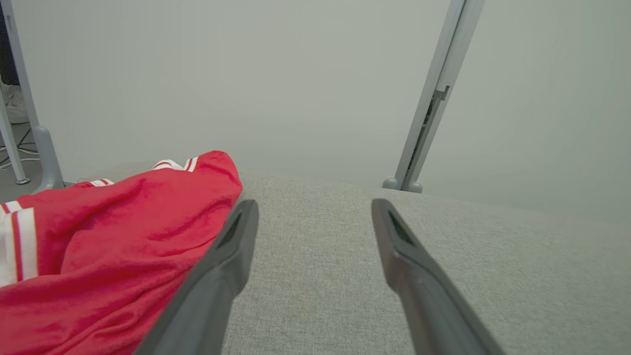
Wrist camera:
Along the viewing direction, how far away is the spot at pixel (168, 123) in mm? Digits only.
734

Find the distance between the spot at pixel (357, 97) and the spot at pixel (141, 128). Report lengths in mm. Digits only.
555

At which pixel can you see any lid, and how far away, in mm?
not in frame

